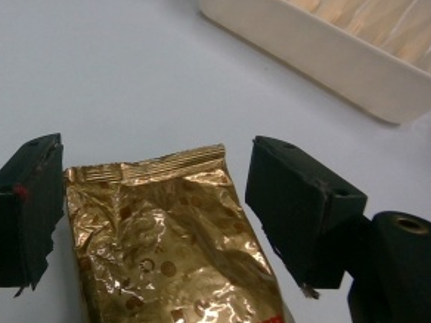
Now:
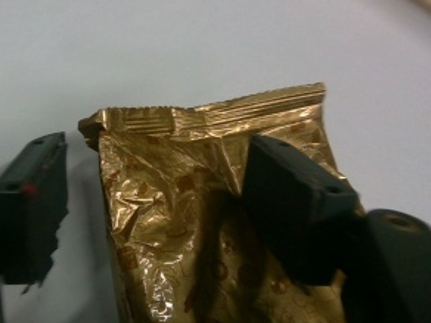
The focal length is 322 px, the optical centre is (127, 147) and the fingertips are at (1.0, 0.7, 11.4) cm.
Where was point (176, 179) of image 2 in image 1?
[119, 211]
